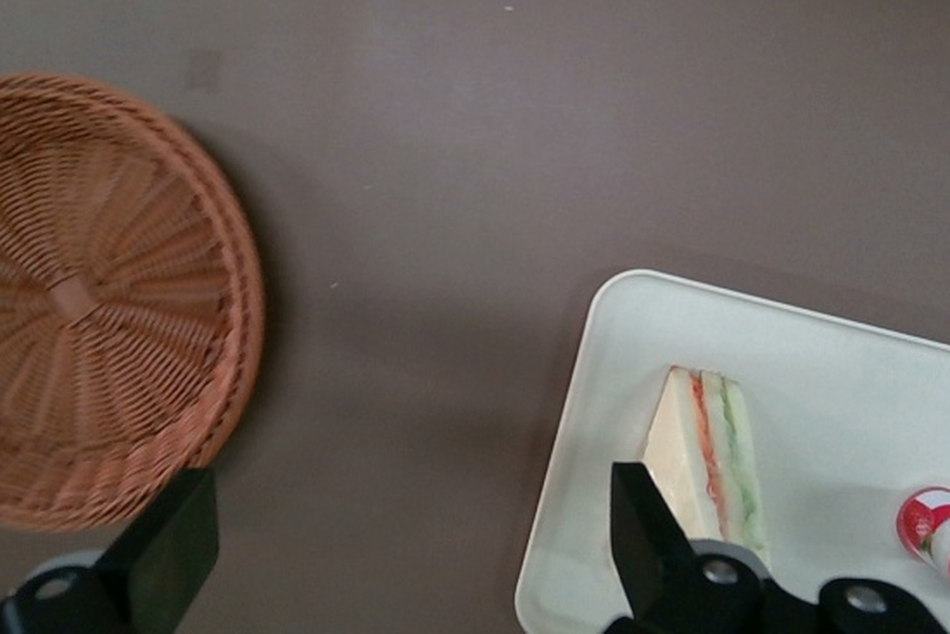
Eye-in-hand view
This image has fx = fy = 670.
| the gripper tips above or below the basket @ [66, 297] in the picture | Below |
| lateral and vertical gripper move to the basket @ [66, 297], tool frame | Left 26.2 cm, down 4.6 cm |
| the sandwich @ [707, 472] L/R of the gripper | Right |
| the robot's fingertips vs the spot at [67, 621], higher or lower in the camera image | Higher |
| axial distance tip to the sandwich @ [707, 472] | 20.5 cm |
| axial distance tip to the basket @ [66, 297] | 30.1 cm |
